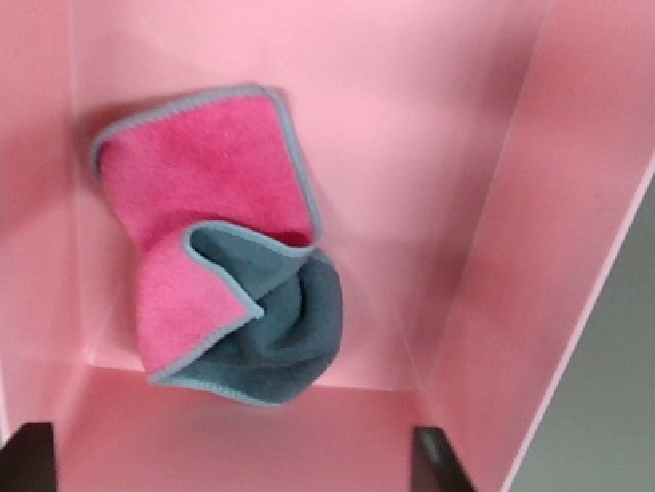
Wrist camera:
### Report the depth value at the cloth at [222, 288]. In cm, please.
31.3 centimeters

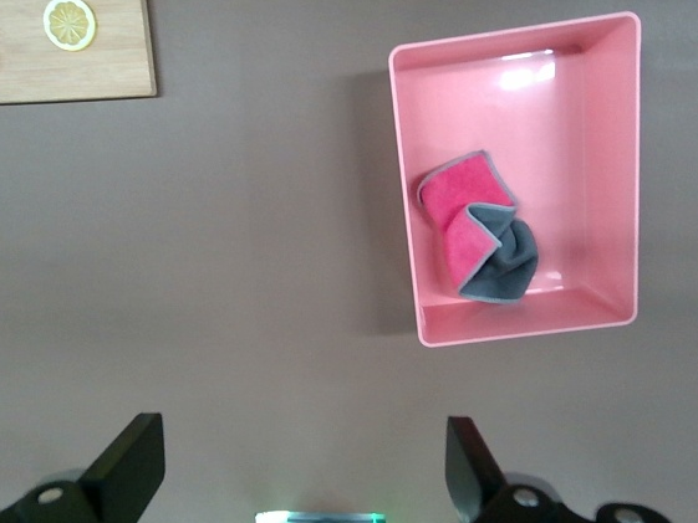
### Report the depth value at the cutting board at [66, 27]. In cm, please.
54.0 centimeters

